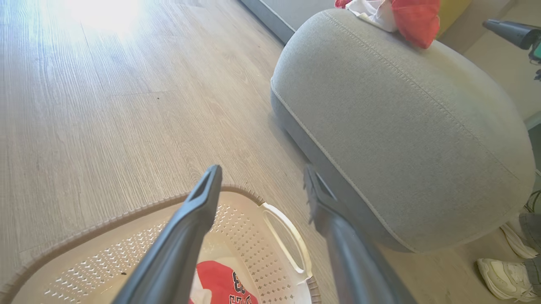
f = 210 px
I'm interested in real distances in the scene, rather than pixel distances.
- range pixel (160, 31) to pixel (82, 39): 256mm
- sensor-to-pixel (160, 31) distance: 762mm
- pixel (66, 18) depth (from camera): 611mm
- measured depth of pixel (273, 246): 309mm
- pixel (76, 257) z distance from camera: 204mm
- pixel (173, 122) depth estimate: 530mm
